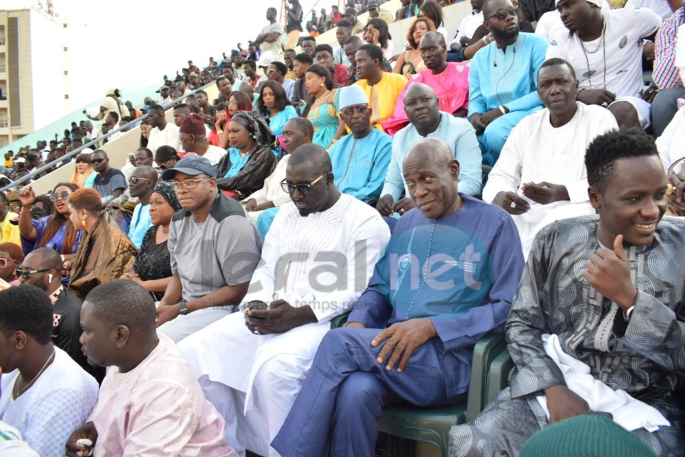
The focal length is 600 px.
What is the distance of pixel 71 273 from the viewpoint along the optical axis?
4996 millimetres

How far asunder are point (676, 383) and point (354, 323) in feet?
4.79

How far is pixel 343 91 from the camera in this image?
17.3 feet

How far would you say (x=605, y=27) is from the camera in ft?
16.2

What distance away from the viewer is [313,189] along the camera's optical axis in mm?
3600

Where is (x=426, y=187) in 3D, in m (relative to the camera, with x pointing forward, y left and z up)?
(3.05, -0.43, 0.21)

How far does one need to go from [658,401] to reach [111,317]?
2.21 m

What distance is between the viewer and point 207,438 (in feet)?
8.39

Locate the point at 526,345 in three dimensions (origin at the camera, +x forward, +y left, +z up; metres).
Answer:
(2.35, -0.72, -0.46)

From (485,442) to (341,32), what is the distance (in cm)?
1046

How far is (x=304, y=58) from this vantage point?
30.0 ft

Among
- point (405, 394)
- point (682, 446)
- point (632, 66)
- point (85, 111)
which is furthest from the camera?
point (85, 111)

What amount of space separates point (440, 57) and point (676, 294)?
4428mm

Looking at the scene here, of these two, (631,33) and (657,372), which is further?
(631,33)

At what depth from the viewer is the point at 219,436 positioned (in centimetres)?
259

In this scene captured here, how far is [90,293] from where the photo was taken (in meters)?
2.67

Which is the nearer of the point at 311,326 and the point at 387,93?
the point at 311,326

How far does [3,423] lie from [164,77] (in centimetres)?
1796

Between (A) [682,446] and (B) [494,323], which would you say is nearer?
(A) [682,446]

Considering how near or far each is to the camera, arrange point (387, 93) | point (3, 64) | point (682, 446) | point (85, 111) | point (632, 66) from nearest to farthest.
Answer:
point (682, 446) < point (632, 66) < point (387, 93) < point (85, 111) < point (3, 64)

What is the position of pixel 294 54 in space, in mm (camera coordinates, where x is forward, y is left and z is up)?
(11836, 952, 3447)

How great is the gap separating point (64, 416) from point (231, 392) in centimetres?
97

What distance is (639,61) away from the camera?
4922 mm
